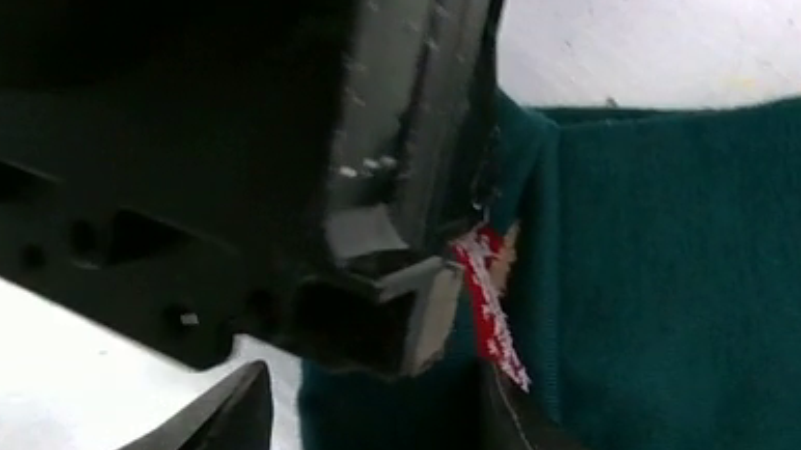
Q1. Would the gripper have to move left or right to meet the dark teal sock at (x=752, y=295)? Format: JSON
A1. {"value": "right"}

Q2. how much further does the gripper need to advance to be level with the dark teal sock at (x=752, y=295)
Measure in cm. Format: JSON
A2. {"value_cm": 2.2}

